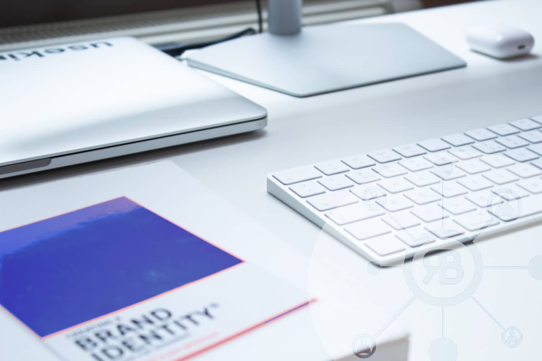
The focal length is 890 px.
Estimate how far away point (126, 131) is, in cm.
54.1
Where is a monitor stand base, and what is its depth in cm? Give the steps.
Position in the image: (328, 57)
Edges: (189, 64), (462, 59)
Apparent span = sqrt((462 - 189)**2 + (64 - 59)**2) = 273 px
Real span ~ 22.2 cm
Depth = focal length * real span / apparent span = 890 * 22.2 / 273 = 72.4 cm
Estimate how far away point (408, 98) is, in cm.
66.5
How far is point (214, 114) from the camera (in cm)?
57.1
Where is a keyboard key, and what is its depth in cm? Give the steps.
Position in the image: (352, 214)
Edges: (326, 215), (383, 211)
Apparent span = sqrt((383 - 326)**2 + (215 - 211)**2) = 57 px
Real span ~ 3.0 cm
Depth = focal length * real span / apparent span = 890 * 3.0 / 57 = 46.8 cm
